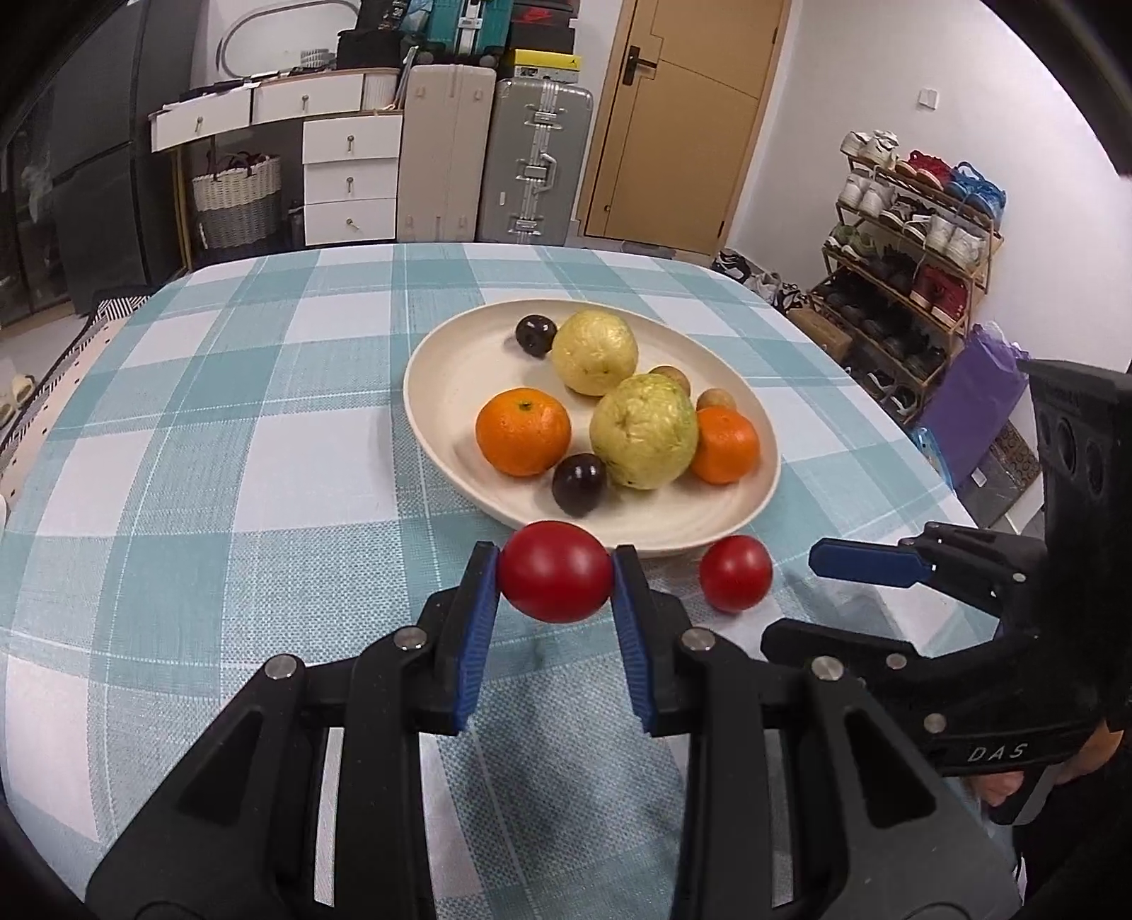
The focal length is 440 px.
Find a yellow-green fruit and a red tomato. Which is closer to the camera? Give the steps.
Yellow-green fruit: pixel (595, 346), depth ≈ 25.6 cm
Red tomato: pixel (556, 573), depth ≈ 11.3 cm
Comparison: 11.3 < 25.6
Answer: red tomato
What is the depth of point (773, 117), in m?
1.82
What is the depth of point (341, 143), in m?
1.17
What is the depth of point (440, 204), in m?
1.43
